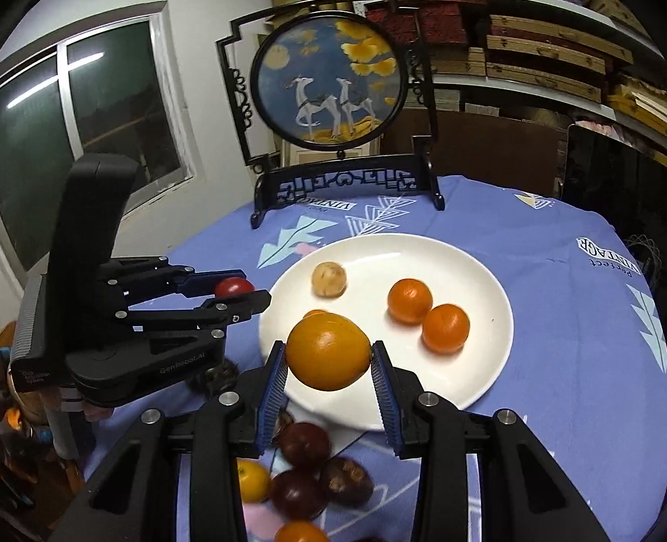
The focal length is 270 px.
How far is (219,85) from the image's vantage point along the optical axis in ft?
3.588

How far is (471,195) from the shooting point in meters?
0.515

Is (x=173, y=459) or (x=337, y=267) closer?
(x=173, y=459)

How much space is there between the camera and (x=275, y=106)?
1.487 feet

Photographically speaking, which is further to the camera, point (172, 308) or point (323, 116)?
point (323, 116)

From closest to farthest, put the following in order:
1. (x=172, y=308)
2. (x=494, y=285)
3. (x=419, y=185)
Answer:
1. (x=494, y=285)
2. (x=172, y=308)
3. (x=419, y=185)

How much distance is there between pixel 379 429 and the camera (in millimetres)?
160

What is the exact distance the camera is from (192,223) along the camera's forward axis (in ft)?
4.127

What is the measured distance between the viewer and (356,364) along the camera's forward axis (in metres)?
0.110

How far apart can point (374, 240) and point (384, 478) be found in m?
0.278

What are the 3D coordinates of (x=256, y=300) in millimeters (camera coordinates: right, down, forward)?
(-52, 20, 178)

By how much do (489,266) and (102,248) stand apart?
1.280ft

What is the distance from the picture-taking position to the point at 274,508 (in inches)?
5.00

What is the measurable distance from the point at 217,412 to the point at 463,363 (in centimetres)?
21.6

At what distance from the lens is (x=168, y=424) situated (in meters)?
0.062

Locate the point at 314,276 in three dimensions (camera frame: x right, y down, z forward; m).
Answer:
(-0.021, 0.007, 0.304)

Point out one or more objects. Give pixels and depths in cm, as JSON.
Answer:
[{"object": "plate", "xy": [482, 376], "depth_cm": 18.3}, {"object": "yellow-orange fruit", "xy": [328, 352], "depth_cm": 10.8}, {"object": "black stand", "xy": [328, 88], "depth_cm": 42.7}, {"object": "blue tablecloth", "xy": [547, 332], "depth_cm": 21.9}]

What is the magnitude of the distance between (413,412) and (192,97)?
1509 mm
